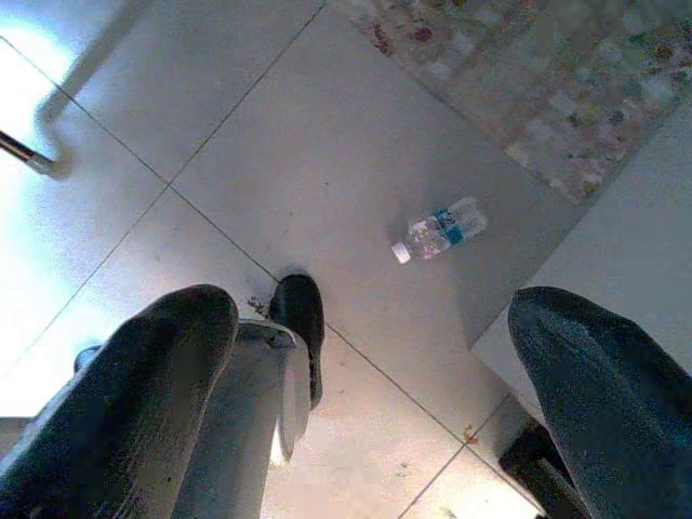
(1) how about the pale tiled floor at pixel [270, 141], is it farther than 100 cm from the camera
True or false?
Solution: False.
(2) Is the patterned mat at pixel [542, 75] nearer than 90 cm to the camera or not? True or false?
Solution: True.
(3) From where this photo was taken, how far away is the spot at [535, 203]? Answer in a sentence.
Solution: The spot at [535, 203] sits about 64.2 cm away.
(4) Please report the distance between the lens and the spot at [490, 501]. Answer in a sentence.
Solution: The spot at [490, 501] sits about 65.4 cm away.
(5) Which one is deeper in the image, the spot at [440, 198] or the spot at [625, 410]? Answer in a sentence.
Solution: It's the spot at [440, 198].
